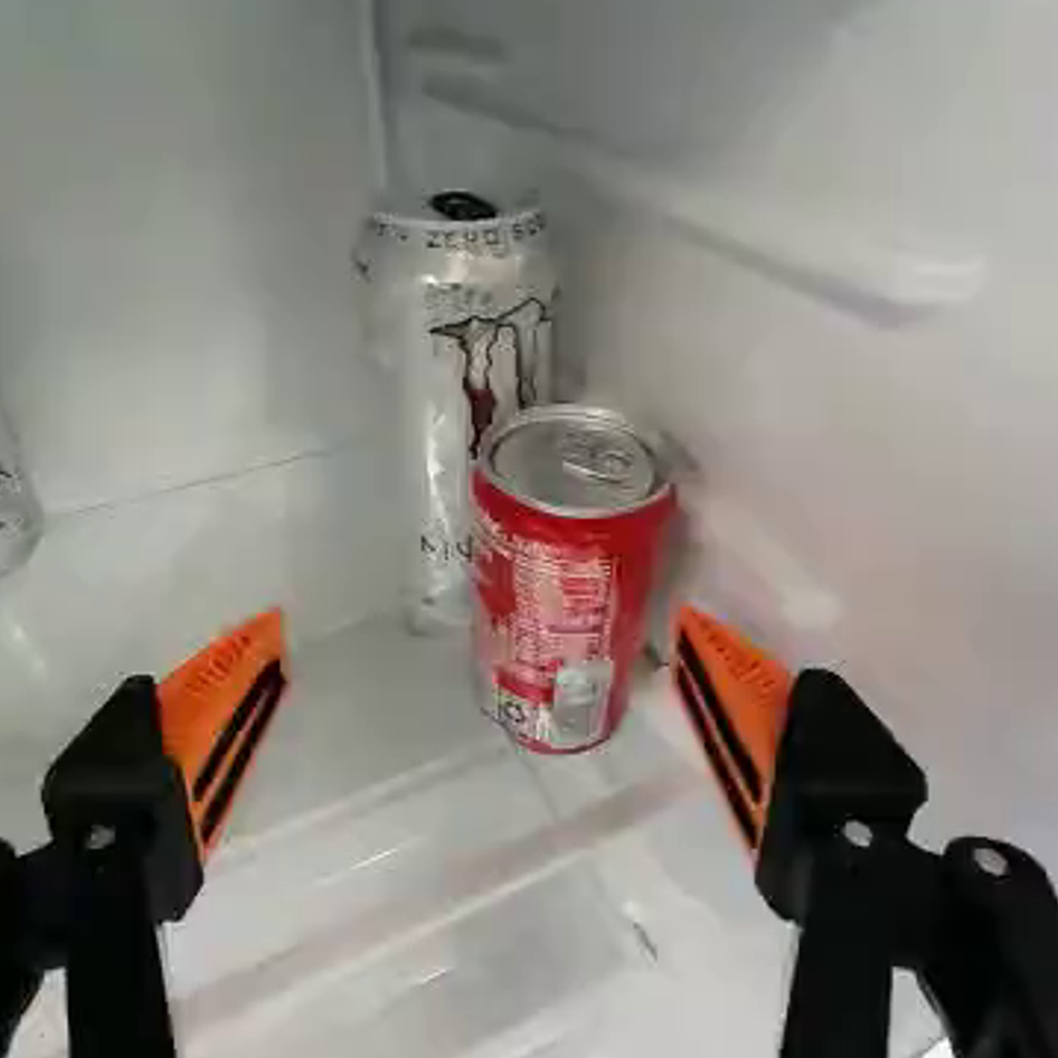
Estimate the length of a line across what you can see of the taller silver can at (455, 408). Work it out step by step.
True size ≈ 5.0 cm
Opposite edges: (397, 418), (552, 394)
Apparent size = √((552 − 397)² + (418 − 394)²) = 157 px
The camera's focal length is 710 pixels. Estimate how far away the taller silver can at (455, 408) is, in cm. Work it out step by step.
Distance from the camera = focal length × true size ÷ apparent size = 710 × 5.0 ÷ 157 = 22.6 cm
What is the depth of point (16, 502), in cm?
30.2
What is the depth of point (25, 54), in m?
0.265
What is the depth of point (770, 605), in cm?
20.0
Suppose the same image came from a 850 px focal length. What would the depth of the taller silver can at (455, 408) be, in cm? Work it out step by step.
Distance from the camera = focal length × true size ÷ apparent size = 850 × 5.0 ÷ 157 = 27.1 cm
